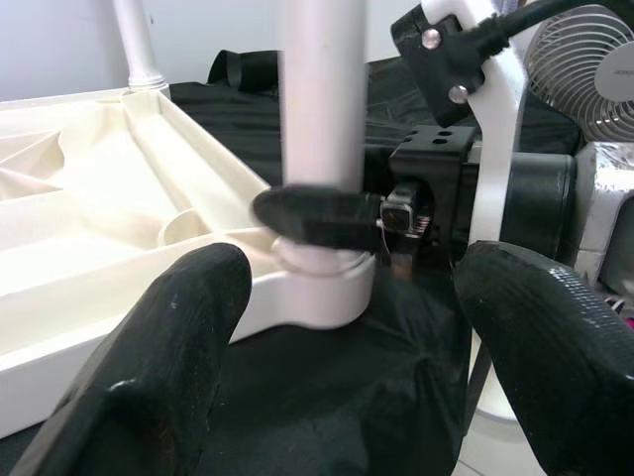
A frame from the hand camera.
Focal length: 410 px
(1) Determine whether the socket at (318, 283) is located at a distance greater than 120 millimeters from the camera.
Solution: yes
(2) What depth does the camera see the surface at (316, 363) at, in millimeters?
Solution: Its depth is about 197 millimeters.
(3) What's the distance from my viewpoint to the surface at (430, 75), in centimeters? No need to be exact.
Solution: I'd say 13 centimeters.
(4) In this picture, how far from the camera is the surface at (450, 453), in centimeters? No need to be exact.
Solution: 19 centimeters or so.
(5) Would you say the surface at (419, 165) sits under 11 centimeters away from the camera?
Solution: no
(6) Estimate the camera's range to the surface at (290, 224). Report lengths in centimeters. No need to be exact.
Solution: The depth is 18 centimeters.
